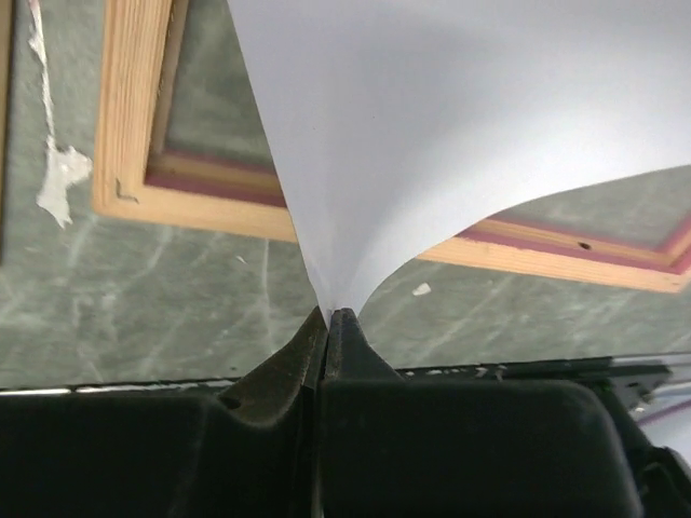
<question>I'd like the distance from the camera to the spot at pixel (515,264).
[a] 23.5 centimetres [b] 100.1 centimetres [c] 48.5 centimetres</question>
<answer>a</answer>
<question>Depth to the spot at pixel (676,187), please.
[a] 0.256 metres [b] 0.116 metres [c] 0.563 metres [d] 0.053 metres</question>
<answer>a</answer>
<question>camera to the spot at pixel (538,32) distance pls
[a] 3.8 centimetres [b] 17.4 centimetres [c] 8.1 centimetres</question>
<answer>b</answer>
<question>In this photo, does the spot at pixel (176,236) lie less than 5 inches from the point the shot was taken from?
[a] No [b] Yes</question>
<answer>a</answer>
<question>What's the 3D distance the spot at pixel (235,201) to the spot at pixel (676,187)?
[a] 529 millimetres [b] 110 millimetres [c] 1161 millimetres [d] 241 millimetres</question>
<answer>d</answer>
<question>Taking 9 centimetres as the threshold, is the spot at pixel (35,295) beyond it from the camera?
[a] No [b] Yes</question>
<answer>b</answer>
